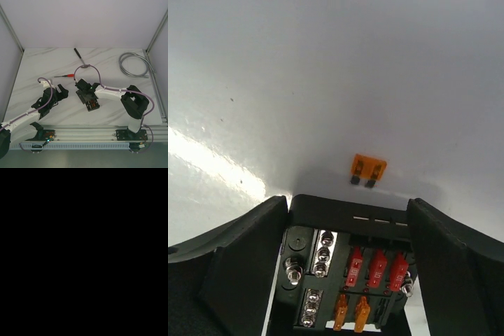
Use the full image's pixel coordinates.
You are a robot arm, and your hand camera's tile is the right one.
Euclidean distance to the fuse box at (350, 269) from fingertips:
1.4 inches
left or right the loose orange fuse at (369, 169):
right
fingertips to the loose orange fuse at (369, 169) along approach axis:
0.8 inches
